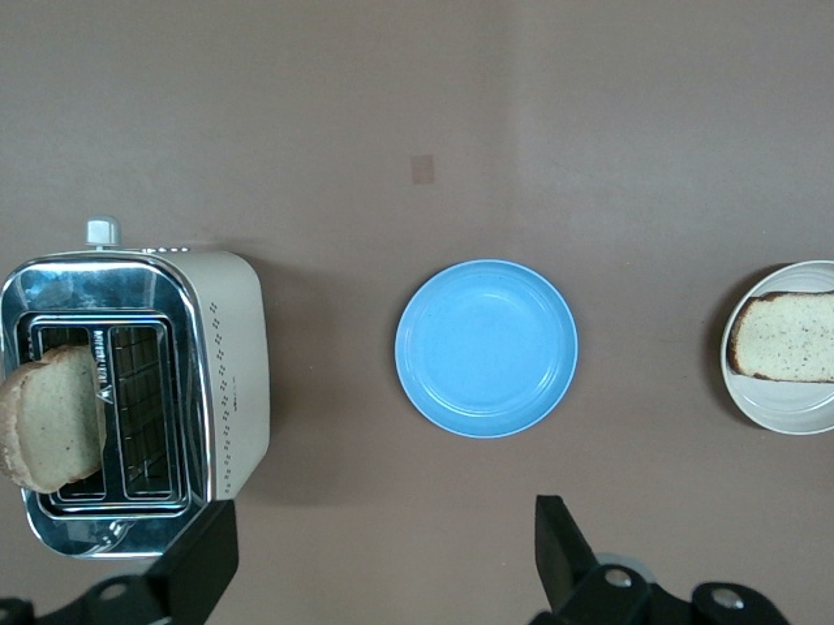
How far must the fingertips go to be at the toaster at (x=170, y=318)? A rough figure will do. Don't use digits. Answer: two hundred eighty-five millimetres
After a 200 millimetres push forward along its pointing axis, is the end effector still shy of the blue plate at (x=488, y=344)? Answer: yes
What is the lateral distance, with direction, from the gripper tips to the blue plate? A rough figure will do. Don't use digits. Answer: right: eighty-four millimetres
